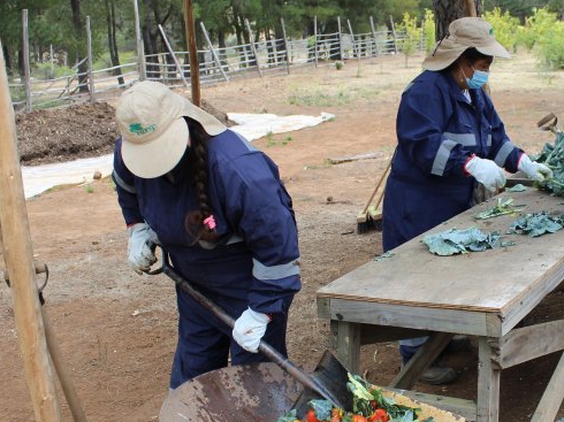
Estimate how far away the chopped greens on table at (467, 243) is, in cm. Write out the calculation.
Opposite edges: (425, 246), (501, 235)
Actual size ≈ 36.6 cm
Size in pixels = sqrt((501 - 425)^2 + (246 - 235)^2) = 77 px
Focal length ≈ 770 px
Depth = focal length * actual size / size in pixels = 770 * 36.6 / 77 = 366.0 cm
